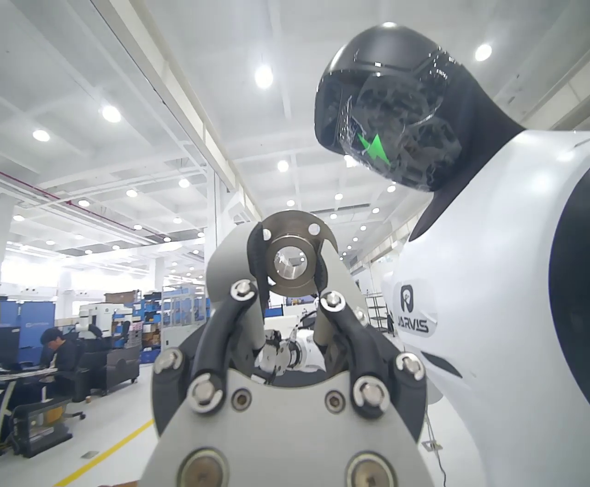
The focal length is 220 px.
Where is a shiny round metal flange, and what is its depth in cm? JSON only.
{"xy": [287, 227], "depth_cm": 13.2}
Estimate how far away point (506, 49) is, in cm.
260.2
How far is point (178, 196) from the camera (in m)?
5.412
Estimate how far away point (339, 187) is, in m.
5.871
